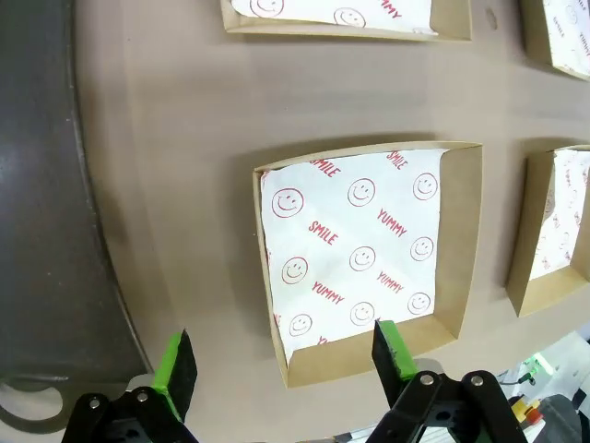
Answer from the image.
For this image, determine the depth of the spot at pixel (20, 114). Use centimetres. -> 13.7 centimetres
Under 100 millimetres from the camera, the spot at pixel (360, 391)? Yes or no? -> No
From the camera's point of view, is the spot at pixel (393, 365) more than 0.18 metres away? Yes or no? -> No
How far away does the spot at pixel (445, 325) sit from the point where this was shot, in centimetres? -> 22.8 centimetres
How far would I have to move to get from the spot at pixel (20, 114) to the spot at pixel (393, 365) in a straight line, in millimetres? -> 223 millimetres
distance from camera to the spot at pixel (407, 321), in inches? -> 9.4 inches
